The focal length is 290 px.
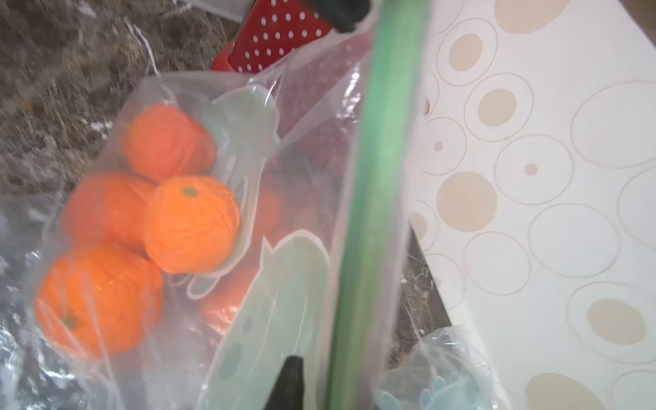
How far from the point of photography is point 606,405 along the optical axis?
425 mm

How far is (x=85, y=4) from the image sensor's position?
1.095 ft

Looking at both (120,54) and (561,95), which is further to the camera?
(561,95)

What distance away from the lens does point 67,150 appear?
26.4 centimetres

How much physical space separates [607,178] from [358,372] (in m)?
0.508

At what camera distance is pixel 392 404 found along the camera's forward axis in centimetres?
37.3

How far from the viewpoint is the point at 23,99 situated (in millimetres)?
258

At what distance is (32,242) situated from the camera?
0.225 meters

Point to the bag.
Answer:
(266, 298)

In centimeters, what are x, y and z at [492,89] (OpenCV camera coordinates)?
(27.9, -18.3, 50.0)

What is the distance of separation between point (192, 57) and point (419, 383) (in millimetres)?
541

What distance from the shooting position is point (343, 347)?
0.259ft

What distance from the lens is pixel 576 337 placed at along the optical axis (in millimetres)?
444

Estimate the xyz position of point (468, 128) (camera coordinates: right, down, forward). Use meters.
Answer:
(0.253, -0.129, 0.531)

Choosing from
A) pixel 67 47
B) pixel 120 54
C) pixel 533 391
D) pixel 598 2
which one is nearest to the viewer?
pixel 67 47

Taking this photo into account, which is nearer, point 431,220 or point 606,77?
point 606,77

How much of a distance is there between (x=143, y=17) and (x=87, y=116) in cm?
17.4
